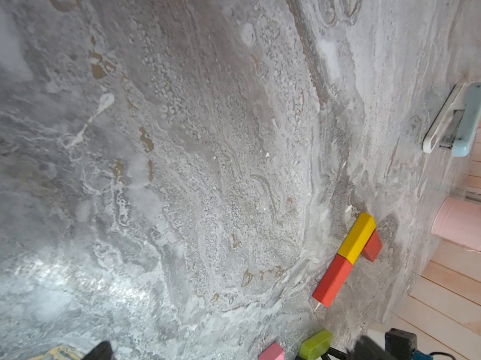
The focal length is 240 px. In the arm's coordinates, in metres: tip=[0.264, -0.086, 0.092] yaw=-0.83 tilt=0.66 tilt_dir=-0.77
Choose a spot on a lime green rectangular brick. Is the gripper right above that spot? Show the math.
Lime green rectangular brick: at (316, 346)
Going straight down, the gripper lands at: (157, 254)
Offset right in the picture ~ 0.194 m
Offset up in the picture ~ -0.218 m
Picture right, in the arm's axes = (cos(yaw), sin(yaw)) = (cos(-0.83), sin(-0.83)) = (0.675, -0.738)
Picture up, in the arm's axes = (-sin(yaw), cos(yaw)) = (0.738, 0.675)
Move = offset right * picture right + offset up * picture up = 0.194 * (0.675, -0.738) + (-0.218) * (0.738, 0.675) = (-0.030, -0.290) m
Target = tip + move = (0.264, -0.086) + (-0.030, -0.290) = (0.234, -0.376) m
Length of the move = sqrt((-0.030)**2 + (-0.290)**2) = 0.292 m
Lined up (within 0.02 m)? 0.292 >= 0.02, so no
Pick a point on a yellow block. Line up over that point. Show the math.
Yellow block: at (364, 226)
Going straight down, the gripper lands at: (157, 254)
Offset right in the picture ~ 0.250 m
Offset up in the picture ~ -0.056 m (as if seen from straight overhead; perspective puts the point's pixel above the landing spot)
Picture right, in the arm's axes = (cos(yaw), sin(yaw)) = (cos(-0.83), sin(-0.83)) = (0.675, -0.738)
Picture up, in the arm's axes = (-sin(yaw), cos(yaw)) = (0.738, 0.675)
Move = offset right * picture right + offset up * picture up = 0.250 * (0.675, -0.738) + (-0.056) * (0.738, 0.675) = (0.127, -0.222) m
Target = tip + move = (0.264, -0.086) + (0.127, -0.222) = (0.391, -0.308) m
Length of the move = sqrt(0.127**2 + (-0.222)**2) = 0.256 m
Lined up already (within 0.02 m)? 0.256 >= 0.02, so no
